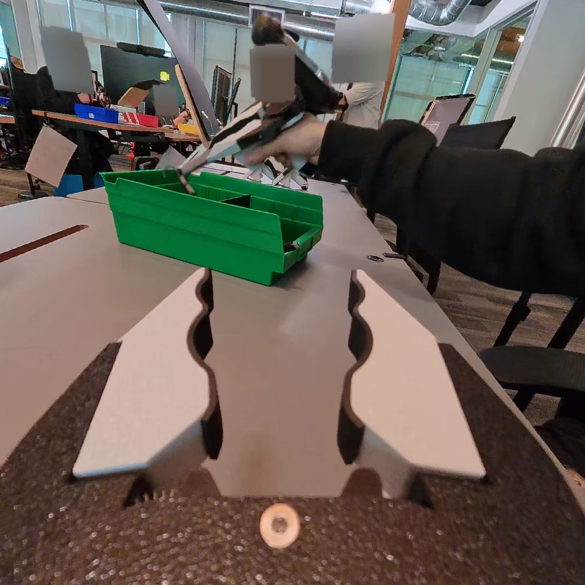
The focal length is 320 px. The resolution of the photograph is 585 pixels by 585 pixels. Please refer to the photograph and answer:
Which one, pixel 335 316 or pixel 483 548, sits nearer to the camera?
pixel 483 548

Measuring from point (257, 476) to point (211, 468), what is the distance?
0.094 ft

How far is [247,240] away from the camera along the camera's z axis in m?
0.42

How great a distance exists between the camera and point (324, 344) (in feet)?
1.12

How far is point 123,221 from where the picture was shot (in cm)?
48.2

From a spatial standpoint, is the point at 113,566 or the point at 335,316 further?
the point at 335,316

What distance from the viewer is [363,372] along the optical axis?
0.08 m

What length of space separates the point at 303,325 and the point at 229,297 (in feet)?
0.34

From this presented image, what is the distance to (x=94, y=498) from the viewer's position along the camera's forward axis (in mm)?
54

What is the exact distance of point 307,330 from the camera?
36.2cm

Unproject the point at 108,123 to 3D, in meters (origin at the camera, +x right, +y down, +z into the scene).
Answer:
(-1.549, -1.407, 2.712)

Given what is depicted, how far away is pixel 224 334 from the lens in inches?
12.93

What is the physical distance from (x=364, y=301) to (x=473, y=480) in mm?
62

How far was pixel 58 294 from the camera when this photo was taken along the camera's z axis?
0.34 metres

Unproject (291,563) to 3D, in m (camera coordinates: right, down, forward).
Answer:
(0.000, 0.039, 0.044)

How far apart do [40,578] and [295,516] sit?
0.04m

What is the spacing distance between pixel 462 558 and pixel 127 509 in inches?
2.06

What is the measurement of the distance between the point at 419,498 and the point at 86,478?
0.207 feet

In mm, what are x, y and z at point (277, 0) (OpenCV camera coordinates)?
(-242, -4504, 5185)

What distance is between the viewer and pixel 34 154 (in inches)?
107.73
